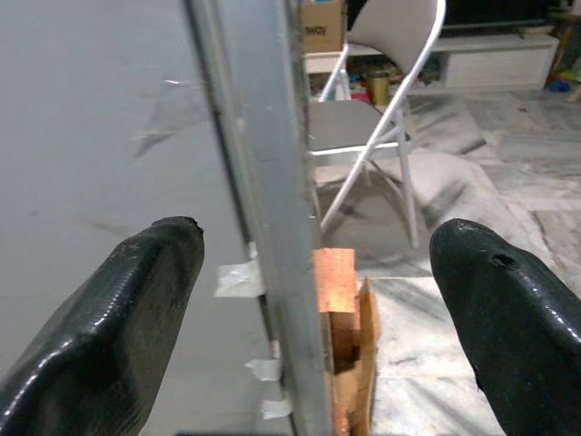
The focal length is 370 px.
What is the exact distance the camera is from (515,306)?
6.7 cm

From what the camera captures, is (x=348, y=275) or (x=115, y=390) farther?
(x=348, y=275)

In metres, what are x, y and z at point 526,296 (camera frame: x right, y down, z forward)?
(0.041, 0.014, 0.065)

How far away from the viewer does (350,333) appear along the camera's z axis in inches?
32.86

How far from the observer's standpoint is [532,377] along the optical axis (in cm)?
6.3

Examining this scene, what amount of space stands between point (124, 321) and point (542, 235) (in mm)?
1399

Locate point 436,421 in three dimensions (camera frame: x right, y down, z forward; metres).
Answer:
(0.305, 0.438, 0.787)

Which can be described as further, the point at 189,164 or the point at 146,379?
the point at 189,164

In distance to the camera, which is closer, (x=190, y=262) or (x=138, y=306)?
(x=138, y=306)

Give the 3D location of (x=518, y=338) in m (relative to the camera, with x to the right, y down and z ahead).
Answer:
(0.041, 0.022, 0.066)

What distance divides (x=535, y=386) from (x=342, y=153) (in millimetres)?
902

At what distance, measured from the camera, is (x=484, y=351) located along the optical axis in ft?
0.250

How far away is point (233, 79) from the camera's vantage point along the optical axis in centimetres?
18.3

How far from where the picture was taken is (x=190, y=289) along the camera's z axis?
97mm

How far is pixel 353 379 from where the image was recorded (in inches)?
32.94

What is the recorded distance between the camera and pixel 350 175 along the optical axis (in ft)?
3.142

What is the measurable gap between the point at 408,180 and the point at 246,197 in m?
0.863

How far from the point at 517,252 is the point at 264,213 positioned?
0.174m

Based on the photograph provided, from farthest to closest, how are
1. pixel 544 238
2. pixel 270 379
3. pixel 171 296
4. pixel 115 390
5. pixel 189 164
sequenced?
pixel 544 238 > pixel 270 379 > pixel 189 164 > pixel 171 296 > pixel 115 390

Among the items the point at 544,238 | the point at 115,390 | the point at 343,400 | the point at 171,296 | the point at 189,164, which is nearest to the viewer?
the point at 115,390

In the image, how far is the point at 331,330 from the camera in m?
0.832

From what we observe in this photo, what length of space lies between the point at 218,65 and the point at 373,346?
817 millimetres
